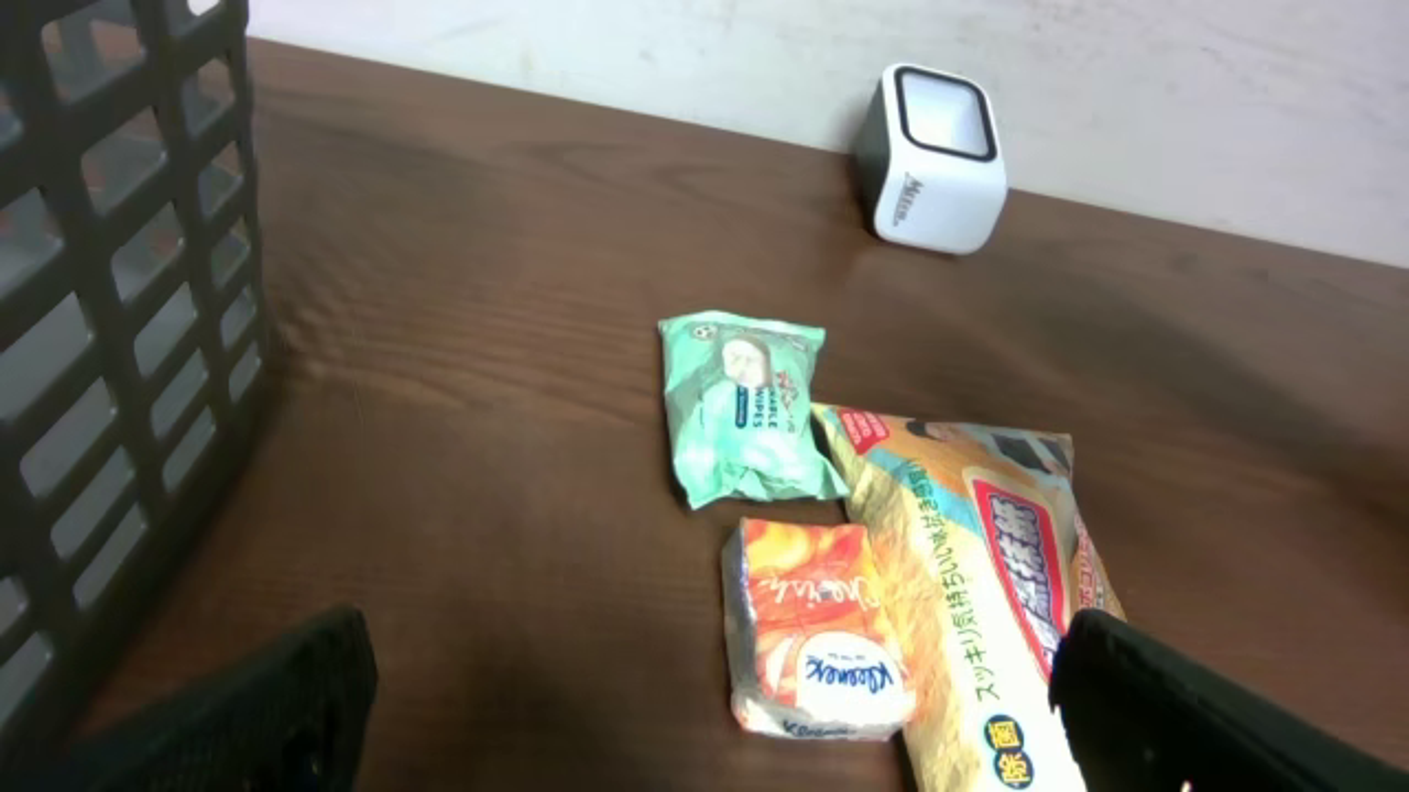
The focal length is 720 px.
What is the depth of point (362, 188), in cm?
40.1
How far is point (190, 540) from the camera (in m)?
0.23
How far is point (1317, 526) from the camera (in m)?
0.39
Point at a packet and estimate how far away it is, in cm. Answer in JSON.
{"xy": [824, 689], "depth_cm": 22.4}
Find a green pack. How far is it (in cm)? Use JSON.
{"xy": [740, 361], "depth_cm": 31.7}
